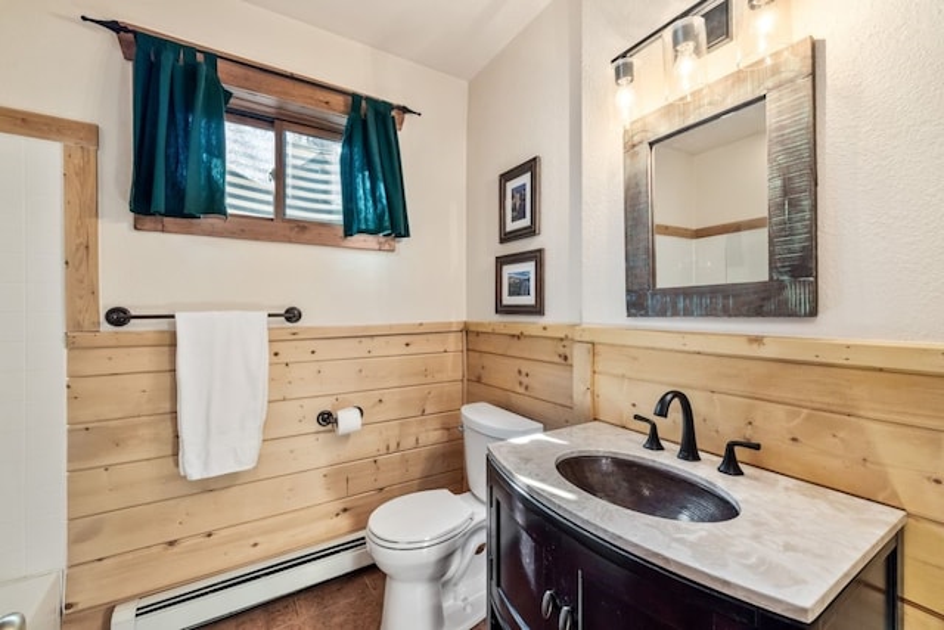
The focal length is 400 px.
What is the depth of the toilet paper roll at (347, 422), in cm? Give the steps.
Edges: (348, 406), (348, 434)
True size ≈ 12.5 cm
Apparent size = 434 - 406 = 28 px
Distance from the camera = focal length × true size / apparent size = 400 × 12.5 / 28 = 178.6 cm
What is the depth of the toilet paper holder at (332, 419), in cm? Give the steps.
Edges: (315, 419), (364, 413)
True size ≈ 22.3 cm
Apparent size = √((364 - 315)² + (419 - 413)²) = 49 px
Distance from the camera = focal length × true size / apparent size = 400 × 22.3 / 49 = 182.0 cm
